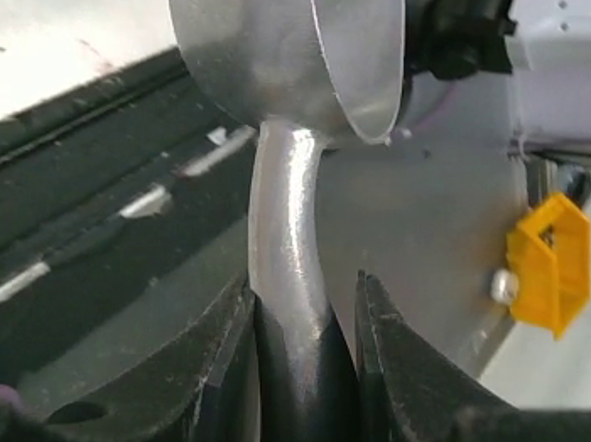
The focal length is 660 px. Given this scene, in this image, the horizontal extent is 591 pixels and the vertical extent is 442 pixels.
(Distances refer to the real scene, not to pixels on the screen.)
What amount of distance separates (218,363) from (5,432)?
0.181 ft

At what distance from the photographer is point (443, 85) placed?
2.389 feet

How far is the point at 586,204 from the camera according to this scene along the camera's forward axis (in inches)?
47.11

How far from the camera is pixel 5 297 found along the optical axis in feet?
1.294

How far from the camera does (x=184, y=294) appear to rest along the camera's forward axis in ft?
1.632

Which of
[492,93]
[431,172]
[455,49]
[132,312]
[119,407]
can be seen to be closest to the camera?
[119,407]

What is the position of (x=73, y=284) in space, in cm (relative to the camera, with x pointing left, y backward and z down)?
(13.9, -42.6, 4.0)

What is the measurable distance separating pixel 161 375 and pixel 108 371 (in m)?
0.395

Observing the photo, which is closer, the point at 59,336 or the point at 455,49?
the point at 59,336

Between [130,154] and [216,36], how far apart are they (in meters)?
0.328

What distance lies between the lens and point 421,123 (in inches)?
27.92

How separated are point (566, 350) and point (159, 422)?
10.860ft

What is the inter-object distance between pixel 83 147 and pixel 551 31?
33.9 cm

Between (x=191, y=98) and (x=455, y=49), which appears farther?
(x=455, y=49)

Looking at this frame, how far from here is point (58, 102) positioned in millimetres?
399

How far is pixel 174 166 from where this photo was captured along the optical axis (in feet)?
1.544

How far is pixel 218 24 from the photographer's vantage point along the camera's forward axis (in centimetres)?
12.7

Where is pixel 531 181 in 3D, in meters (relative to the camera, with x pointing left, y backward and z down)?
(-0.351, -0.963, -0.059)

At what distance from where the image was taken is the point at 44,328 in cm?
41.7

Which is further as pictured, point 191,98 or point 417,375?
point 191,98

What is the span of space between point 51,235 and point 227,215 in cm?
14.3

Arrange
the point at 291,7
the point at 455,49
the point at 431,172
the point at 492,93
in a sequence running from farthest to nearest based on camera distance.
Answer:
the point at 492,93 → the point at 431,172 → the point at 455,49 → the point at 291,7

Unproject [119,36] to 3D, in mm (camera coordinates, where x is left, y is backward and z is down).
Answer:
(110, -419, -116)
